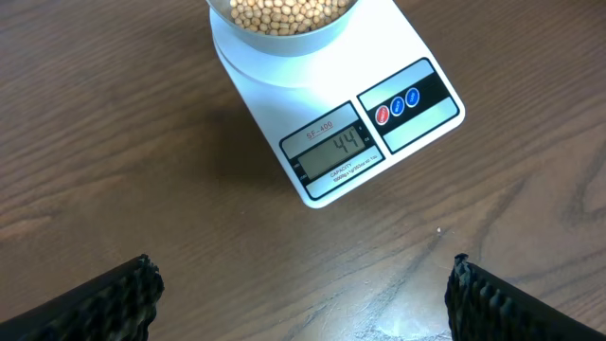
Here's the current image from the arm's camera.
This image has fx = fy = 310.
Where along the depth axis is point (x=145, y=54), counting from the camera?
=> 11.3 in from the camera.
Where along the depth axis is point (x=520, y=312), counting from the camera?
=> 2.7 in from the camera.
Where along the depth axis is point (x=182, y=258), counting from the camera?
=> 10.0 in from the camera.
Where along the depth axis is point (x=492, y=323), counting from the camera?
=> 3.0 in from the camera.
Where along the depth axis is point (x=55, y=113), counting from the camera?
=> 11.1 in from the camera.
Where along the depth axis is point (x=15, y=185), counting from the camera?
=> 10.7 in from the camera.
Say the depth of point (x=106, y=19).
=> It's about 11.6 in away.
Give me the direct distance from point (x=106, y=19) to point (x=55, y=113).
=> About 4.0 in.
